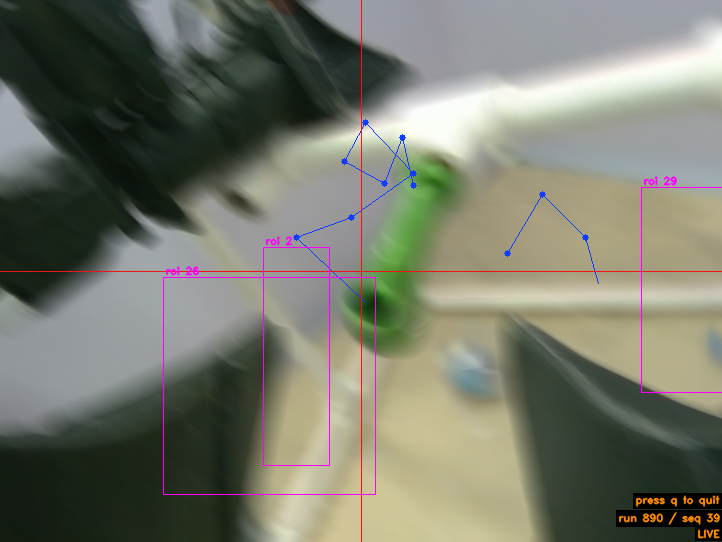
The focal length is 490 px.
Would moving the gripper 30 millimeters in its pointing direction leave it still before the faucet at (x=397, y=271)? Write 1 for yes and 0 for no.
1

